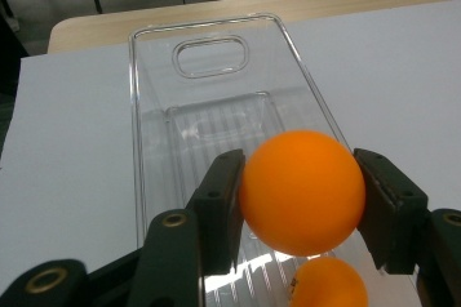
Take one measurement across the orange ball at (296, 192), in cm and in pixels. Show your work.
Actual size: about 3.7 cm
Edge pixels: (239, 192), (364, 192)
Size in the image = 364 - 239 = 125 px
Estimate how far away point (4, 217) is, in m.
0.19
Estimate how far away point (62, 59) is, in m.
0.27
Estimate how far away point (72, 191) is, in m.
0.20
